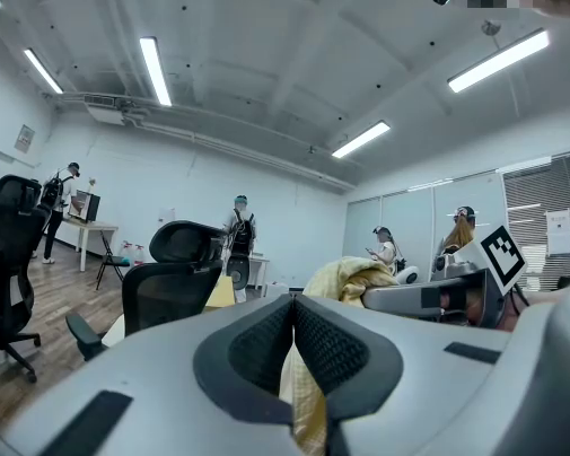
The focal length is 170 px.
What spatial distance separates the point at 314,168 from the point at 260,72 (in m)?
2.504

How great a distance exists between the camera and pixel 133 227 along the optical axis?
2870 mm

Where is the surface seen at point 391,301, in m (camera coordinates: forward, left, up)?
(0.146, -0.102, -0.074)

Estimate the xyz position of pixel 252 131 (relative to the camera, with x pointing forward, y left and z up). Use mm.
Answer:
(3439, 754, 2164)

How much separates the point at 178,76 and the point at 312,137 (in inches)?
127.78

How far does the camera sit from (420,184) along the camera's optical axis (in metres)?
2.551

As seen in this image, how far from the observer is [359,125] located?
3029mm

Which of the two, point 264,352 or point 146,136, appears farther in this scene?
point 146,136

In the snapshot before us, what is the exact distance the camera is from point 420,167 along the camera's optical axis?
2.564 m

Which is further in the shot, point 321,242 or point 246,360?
point 321,242

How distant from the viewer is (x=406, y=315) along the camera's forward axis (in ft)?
0.447

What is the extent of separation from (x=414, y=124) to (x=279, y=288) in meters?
4.388

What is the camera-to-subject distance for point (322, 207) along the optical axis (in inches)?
170.30

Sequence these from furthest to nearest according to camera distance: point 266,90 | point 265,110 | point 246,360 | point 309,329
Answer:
point 265,110 > point 266,90 > point 309,329 > point 246,360

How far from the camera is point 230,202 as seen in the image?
3.588 meters

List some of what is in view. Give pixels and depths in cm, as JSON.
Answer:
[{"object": "cloth", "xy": [351, 278], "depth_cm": 17.0}, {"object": "chair", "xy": [171, 290], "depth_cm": 55.4}]

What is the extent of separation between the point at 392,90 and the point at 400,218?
7.629 feet

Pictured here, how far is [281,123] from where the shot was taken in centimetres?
350.7
